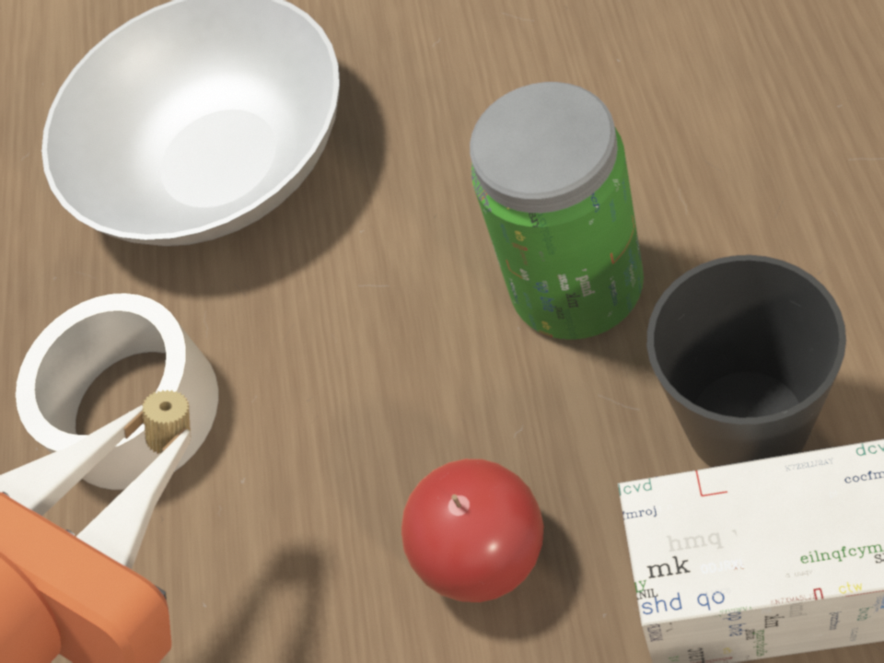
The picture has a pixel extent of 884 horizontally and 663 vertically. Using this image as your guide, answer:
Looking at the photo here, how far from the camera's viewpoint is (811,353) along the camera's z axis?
595mm

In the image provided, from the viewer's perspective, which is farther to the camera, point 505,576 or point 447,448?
point 447,448

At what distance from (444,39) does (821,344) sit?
34.6 centimetres

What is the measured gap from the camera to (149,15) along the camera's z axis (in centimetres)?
80.3

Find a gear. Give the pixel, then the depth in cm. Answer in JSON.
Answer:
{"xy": [164, 418], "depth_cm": 56.5}

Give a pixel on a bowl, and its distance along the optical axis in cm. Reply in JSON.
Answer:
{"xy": [192, 120], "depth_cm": 81.6}

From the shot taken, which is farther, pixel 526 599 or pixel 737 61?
pixel 737 61

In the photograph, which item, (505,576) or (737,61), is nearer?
(505,576)

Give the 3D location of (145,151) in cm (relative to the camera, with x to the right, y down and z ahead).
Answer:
(-19.0, -11.5, 80.9)

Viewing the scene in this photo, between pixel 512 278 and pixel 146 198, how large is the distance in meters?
0.270

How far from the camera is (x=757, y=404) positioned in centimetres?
63.4

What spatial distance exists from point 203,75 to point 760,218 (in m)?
0.369

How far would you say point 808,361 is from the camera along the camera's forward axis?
0.602 metres

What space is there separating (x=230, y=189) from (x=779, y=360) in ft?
1.150

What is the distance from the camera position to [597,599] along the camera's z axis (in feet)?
1.992

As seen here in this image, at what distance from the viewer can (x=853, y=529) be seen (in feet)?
1.703

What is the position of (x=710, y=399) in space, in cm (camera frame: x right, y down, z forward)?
(13.6, 3.4, 64.1)

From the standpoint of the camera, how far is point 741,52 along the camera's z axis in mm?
752

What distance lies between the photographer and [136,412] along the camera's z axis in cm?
57.6
